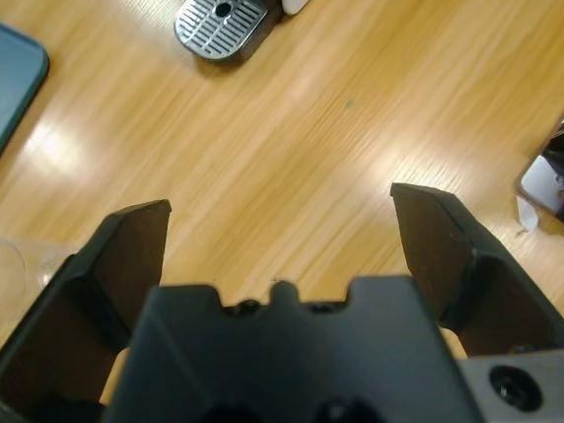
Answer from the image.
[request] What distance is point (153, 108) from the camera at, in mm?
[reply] 327 mm
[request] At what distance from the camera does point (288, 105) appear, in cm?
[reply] 30.7 cm
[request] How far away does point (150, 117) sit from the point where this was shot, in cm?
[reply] 32.5 cm
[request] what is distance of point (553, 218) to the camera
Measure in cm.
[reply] 26.0 cm
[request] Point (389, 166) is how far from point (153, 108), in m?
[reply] 0.259 m
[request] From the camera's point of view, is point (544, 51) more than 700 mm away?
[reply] No
